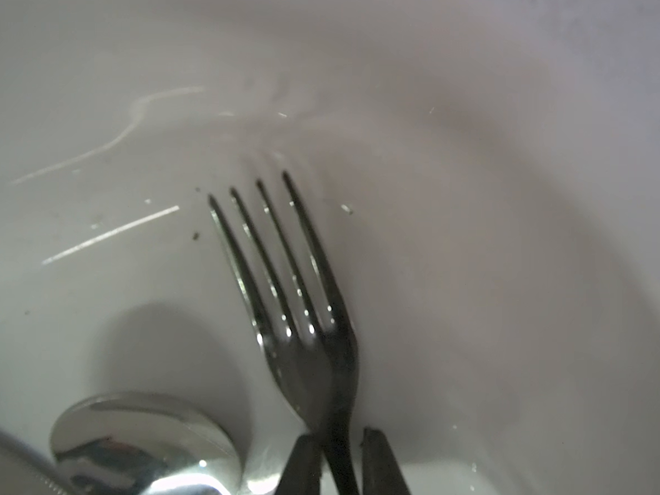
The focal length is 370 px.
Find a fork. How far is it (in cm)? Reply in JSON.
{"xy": [315, 363], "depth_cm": 8.8}
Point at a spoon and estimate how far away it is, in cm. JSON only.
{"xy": [141, 451], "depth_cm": 8.4}
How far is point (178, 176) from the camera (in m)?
0.082
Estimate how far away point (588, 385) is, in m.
0.095
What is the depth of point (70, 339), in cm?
8.8
